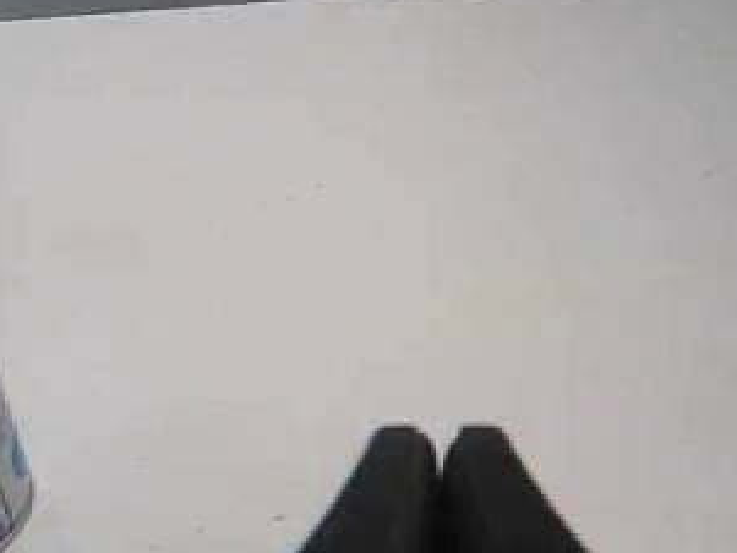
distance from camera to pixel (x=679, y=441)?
Pixel (x=679, y=441) has a depth from the camera of 379 mm.
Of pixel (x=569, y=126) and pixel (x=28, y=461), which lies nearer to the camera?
Of pixel (x=569, y=126) and pixel (x=28, y=461), the one in front from the camera's view is pixel (x=28, y=461).
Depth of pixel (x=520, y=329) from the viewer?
Measured from the camera, pixel (x=520, y=329) is 431 mm away.
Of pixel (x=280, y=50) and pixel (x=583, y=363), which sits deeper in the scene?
Of pixel (x=280, y=50) and pixel (x=583, y=363), the one sitting further away is pixel (x=280, y=50).
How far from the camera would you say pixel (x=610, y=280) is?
The z-distance from the camera to pixel (x=610, y=280) is 450 mm.
